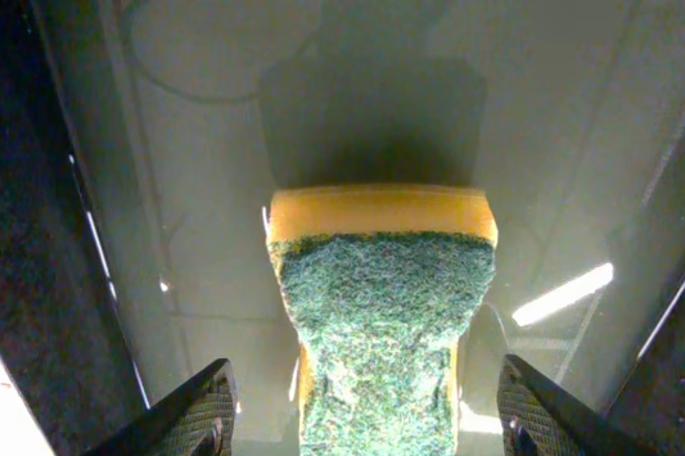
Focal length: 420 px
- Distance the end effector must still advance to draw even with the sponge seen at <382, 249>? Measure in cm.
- around 1.2 centimetres
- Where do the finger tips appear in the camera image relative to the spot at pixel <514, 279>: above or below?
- below
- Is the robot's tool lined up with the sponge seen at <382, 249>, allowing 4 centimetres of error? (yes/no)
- yes
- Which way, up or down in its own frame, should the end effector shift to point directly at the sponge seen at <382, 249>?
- up
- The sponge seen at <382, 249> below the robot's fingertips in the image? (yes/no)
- no
